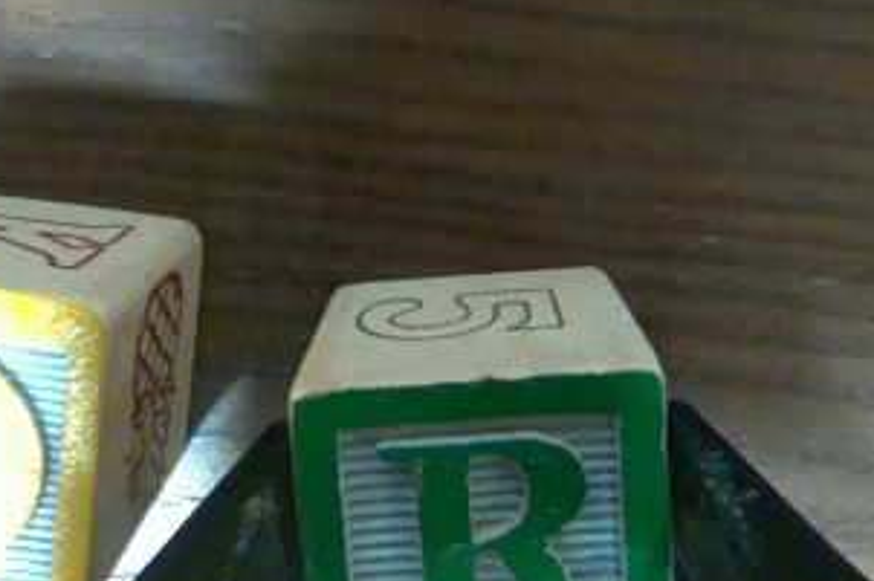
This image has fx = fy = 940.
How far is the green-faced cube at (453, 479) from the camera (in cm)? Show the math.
Real size ~ 3.0 cm
Edges: (298, 486), (668, 471)
Apparent size = sqrt((668 - 298)**2 + (486 - 471)**2) = 370 px
Distance = focal length * real size / apparent size = 940 * 3.0 / 370 = 7.6 cm
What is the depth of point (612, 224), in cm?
10.3
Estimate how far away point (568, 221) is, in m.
0.103
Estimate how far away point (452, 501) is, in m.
0.076
